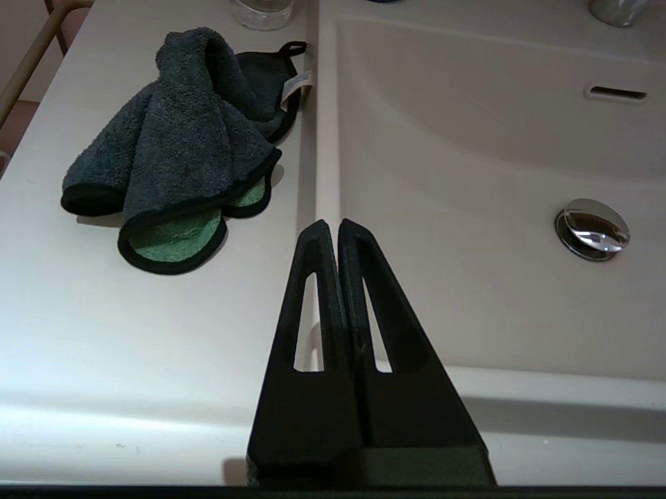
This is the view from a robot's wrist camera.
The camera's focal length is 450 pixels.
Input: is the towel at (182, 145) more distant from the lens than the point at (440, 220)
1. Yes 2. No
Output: 2
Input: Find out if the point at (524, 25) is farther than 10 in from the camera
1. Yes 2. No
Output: 1
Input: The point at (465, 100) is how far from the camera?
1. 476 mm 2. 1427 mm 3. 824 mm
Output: 1
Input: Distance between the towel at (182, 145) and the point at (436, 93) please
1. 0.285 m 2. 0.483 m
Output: 1
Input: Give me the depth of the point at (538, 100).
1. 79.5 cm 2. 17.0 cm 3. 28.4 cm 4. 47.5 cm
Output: 4
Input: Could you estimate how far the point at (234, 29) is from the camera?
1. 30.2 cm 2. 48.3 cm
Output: 2
